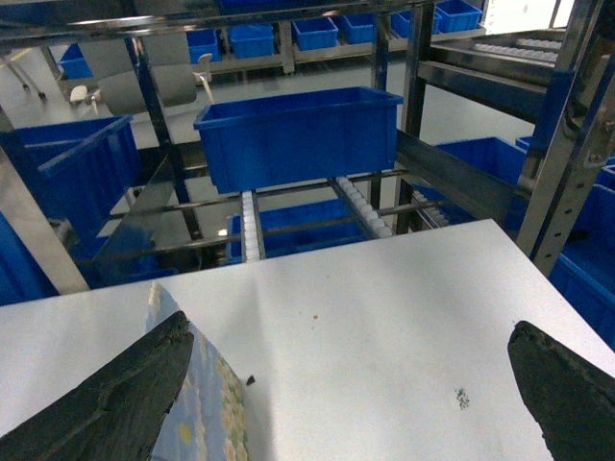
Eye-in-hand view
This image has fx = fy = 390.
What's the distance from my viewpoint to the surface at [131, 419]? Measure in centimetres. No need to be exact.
7
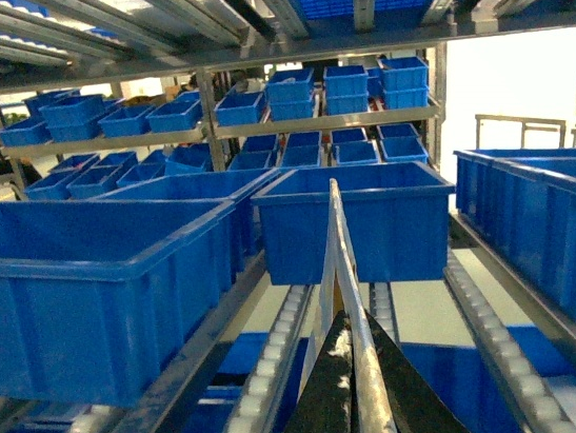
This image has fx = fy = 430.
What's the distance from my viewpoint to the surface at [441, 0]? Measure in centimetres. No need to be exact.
75
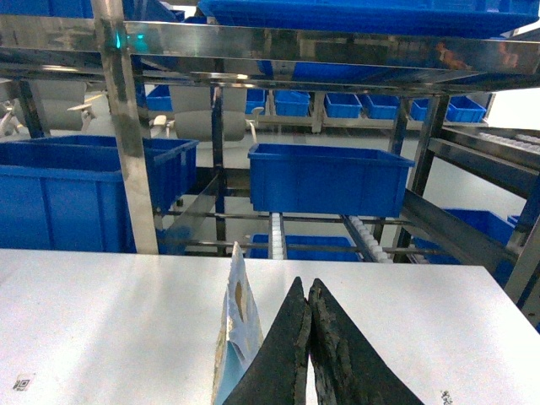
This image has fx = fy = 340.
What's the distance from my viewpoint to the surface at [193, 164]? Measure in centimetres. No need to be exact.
117
